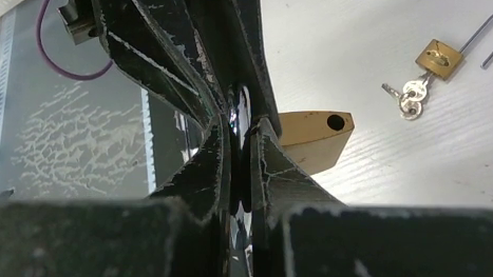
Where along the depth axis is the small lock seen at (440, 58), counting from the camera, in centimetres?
35.2 centimetres

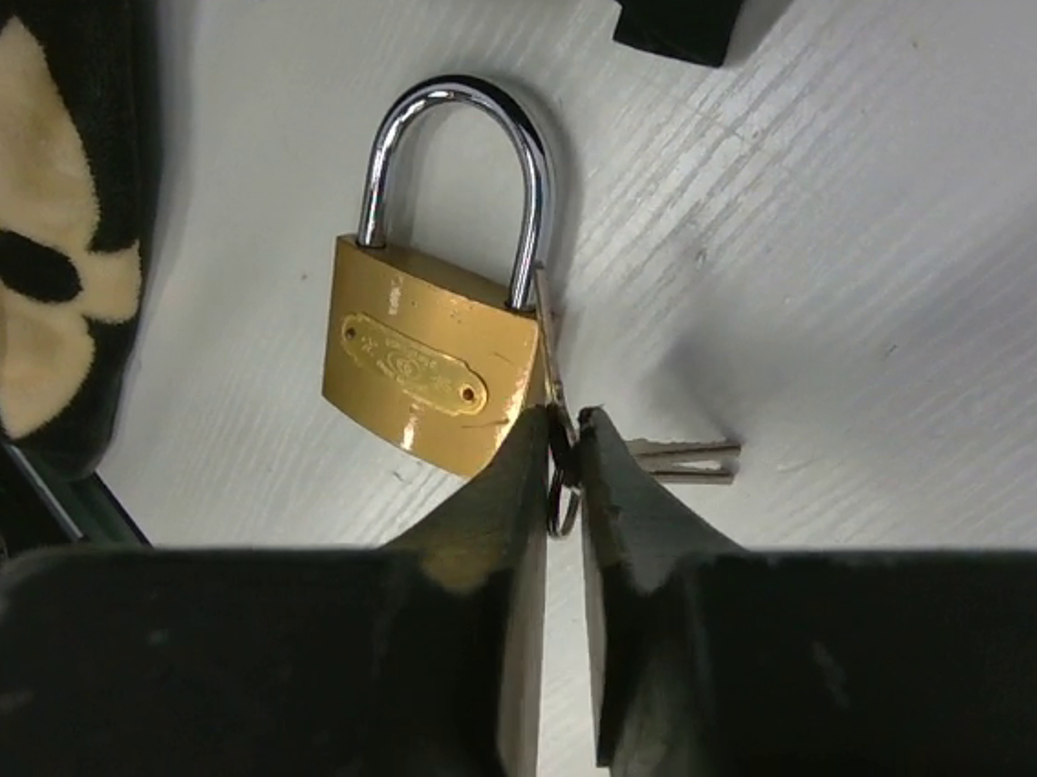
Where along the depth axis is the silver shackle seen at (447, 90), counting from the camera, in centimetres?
16.8 centimetres

